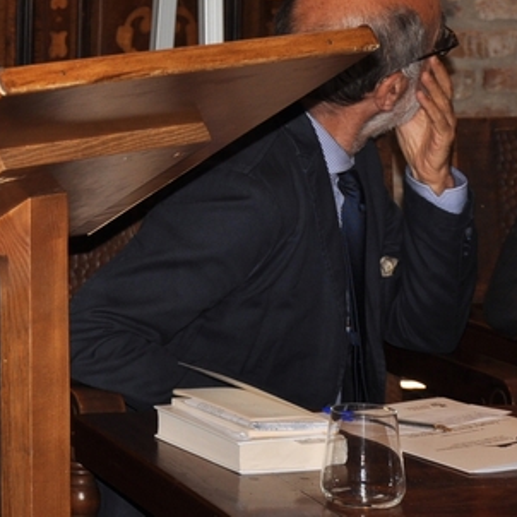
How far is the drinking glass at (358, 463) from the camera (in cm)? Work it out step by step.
Edges: (363, 403), (363, 509)
Physical size ≈ 8.8 cm
Apparent size = 509 − 403 = 106 px
Focal length ≈ 2990 px
Depth = focal length × physical size / apparent size = 2990 × 8.8 / 106 = 248.2 cm
